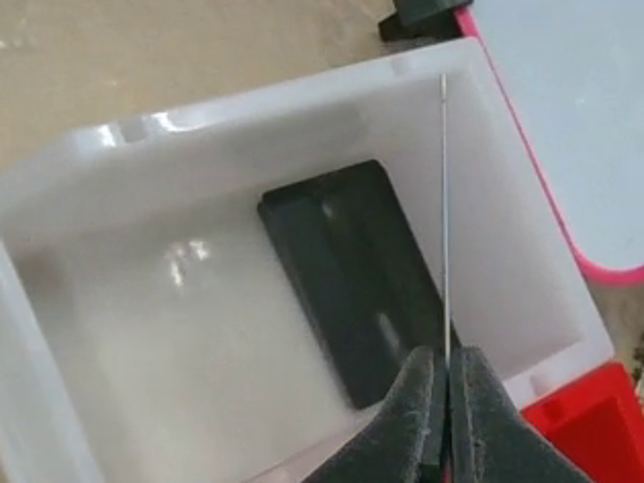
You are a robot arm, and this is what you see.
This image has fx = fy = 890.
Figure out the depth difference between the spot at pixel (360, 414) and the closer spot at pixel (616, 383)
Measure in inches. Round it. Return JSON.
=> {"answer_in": 2}
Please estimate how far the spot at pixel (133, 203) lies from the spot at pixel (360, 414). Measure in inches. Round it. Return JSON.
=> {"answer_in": 4}
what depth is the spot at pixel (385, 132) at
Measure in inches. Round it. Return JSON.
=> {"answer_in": 13}
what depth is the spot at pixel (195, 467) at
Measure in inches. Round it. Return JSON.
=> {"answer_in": 12}
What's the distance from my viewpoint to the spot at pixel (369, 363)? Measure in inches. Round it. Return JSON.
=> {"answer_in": 13}
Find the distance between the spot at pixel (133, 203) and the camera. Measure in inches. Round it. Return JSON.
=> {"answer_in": 12}
